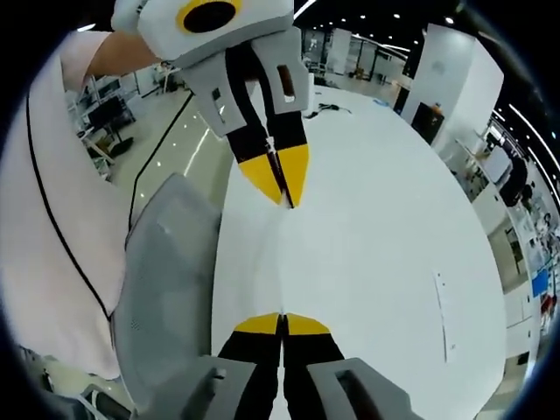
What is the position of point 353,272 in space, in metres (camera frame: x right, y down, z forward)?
(0.162, 0.106, 0.379)

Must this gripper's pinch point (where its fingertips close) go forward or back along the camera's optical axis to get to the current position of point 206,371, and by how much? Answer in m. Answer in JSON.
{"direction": "back", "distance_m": 0.082}

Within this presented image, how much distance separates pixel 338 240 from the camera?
421mm

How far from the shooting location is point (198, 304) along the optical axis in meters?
0.315

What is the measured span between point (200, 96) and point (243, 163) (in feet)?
0.185

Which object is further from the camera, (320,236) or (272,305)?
(320,236)

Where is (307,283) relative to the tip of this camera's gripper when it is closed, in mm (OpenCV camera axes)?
(42, 65, 233)

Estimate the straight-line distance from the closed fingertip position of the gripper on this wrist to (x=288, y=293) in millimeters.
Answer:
234

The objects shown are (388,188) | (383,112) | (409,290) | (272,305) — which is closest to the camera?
(272,305)

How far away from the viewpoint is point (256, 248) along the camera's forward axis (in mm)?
397

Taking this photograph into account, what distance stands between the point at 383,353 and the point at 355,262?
22.3 centimetres

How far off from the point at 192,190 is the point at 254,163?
0.325 meters

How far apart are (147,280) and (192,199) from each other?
20.7cm

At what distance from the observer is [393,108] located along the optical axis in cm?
245.9

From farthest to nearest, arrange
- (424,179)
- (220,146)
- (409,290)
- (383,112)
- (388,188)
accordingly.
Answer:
(220,146)
(383,112)
(424,179)
(388,188)
(409,290)

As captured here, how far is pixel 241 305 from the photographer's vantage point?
326 mm

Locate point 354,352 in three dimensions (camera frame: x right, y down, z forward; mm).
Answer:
(146, 253, 282)

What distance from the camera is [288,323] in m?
0.088

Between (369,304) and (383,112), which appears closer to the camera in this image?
(369,304)

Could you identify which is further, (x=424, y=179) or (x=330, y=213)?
(x=424, y=179)

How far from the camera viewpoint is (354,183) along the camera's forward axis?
538 millimetres

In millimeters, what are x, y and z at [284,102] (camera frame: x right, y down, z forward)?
(2, -73, 93)

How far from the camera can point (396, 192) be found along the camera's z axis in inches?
21.09

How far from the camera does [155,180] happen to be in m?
1.856

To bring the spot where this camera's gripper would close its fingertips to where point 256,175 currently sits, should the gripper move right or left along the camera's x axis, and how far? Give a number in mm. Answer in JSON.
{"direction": "left", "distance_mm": 27}

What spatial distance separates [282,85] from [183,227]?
339 millimetres

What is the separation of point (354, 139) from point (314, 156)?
27.3 centimetres
